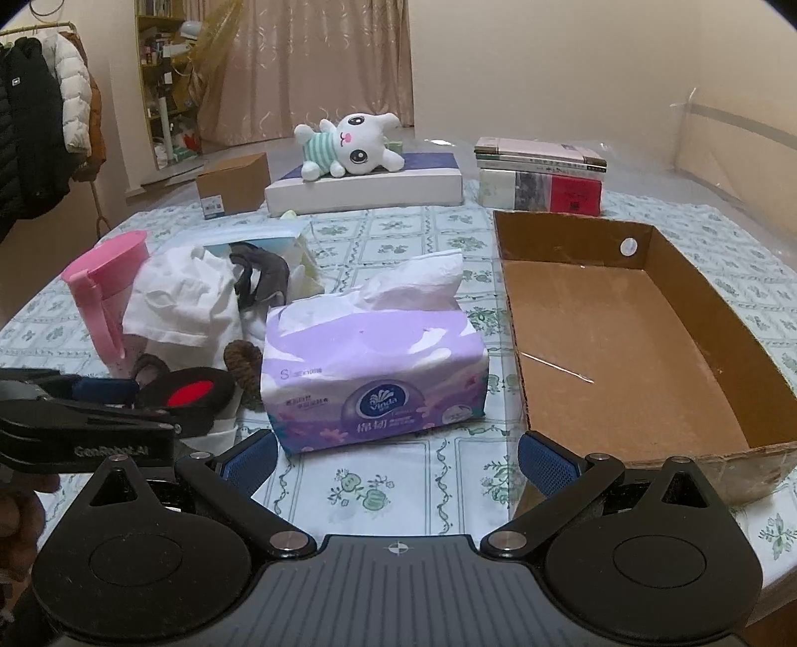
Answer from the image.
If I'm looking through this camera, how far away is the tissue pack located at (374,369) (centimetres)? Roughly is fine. Estimated at 21cm.
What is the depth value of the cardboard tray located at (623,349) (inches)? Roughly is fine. Depth: 12in.
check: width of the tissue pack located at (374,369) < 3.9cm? no
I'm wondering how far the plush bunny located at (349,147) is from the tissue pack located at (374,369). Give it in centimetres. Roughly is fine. I get 52cm.
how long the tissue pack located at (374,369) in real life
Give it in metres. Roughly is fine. Best guess, 0.13m.
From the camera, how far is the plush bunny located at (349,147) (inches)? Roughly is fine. It's roughly 23in from the lens.
